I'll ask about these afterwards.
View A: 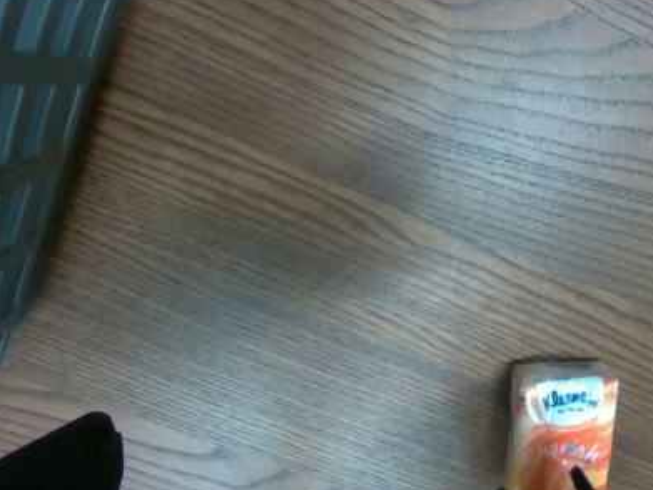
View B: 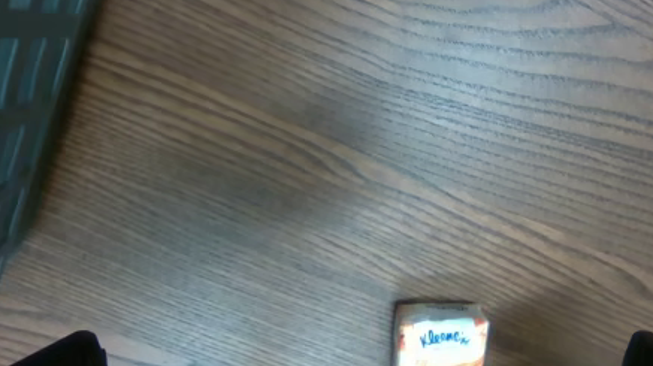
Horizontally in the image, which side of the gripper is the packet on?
right

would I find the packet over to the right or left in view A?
right

